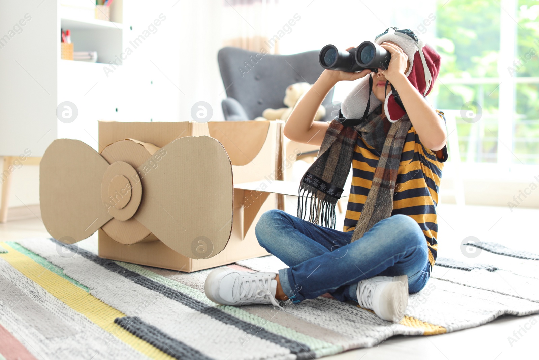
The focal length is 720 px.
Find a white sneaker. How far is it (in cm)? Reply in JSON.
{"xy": [241, 287], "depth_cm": 200.1}
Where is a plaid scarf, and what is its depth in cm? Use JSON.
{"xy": [341, 164], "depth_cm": 216.9}
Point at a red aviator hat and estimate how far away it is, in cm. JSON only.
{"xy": [415, 76], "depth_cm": 204.2}
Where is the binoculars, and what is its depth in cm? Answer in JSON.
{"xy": [355, 57], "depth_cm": 192.0}
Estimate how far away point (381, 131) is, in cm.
210.8
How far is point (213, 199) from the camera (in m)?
2.18
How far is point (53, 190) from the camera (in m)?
2.52
